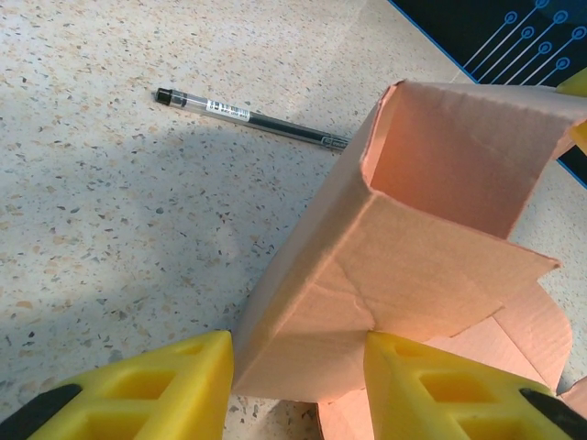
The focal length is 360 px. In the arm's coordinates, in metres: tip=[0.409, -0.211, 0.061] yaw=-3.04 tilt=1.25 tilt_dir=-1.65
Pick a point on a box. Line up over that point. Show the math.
Box: at (413, 266)
Spot straight below the gripper: (298, 350)
Offset right in the picture ≈ 0.006 m
Offset up in the picture ≈ 0.004 m
Picture right, in the arm's axes = (cos(yaw), sin(yaw)) = (cos(-3.04), sin(-3.04)) = (-0.995, -0.101)
Picture up, in the arm's axes = (-sin(yaw), cos(yaw)) = (0.101, -0.995)
Move = offset right * picture right + offset up * picture up = 0.006 * (-0.995, -0.101) + 0.004 * (0.101, -0.995) = (-0.006, -0.005) m
Goal = tip + move = (0.409, -0.211) + (-0.006, -0.005) = (0.403, -0.216) m
Length of the move = sqrt((-0.006)^2 + (-0.005)^2) = 0.008 m
Already lined up (within 0.02 m)? 0.008 < 0.02, so yes
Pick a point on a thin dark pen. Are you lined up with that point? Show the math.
Thin dark pen: at (252, 116)
Spot straight below the gripper: (298, 350)
Offset right in the picture ≈ -0.012 m
Offset up in the picture ≈ 0.152 m
Picture right, in the arm's axes = (cos(yaw), sin(yaw)) = (cos(-3.04), sin(-3.04)) = (-0.995, -0.101)
Picture up, in the arm's axes = (-sin(yaw), cos(yaw)) = (0.101, -0.995)
Move = offset right * picture right + offset up * picture up = -0.012 * (-0.995, -0.101) + 0.152 * (0.101, -0.995) = (0.027, -0.150) m
Goal = tip + move = (0.409, -0.211) + (0.027, -0.150) = (0.436, -0.361) m
Length of the move = sqrt(0.027^2 + (-0.150)^2) = 0.152 m
Lined up (within 0.02 m)? 0.152 >= 0.02, so no
